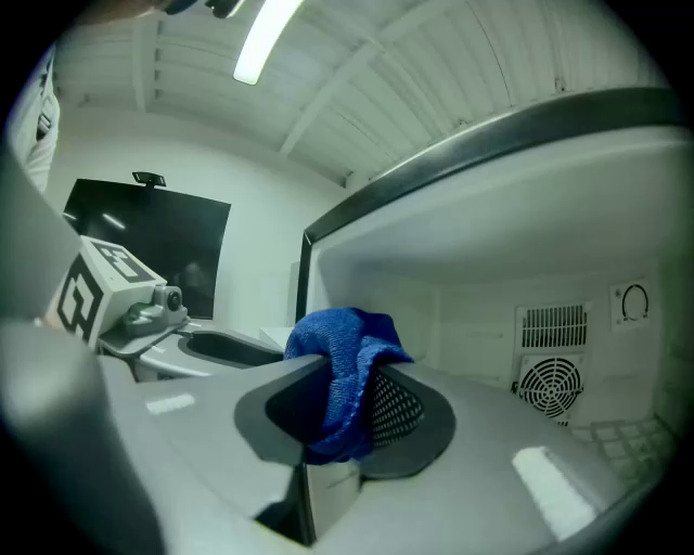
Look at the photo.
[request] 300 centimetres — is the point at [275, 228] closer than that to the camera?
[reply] Yes.
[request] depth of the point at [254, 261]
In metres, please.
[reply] 1.318 metres.
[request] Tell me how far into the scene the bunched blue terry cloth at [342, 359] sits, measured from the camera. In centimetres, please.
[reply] 9.6 centimetres.
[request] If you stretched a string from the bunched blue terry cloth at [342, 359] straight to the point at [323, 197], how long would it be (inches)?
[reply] 83.3 inches.
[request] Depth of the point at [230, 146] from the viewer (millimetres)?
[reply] 1204 millimetres.
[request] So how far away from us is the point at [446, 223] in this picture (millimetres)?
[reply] 69 millimetres.
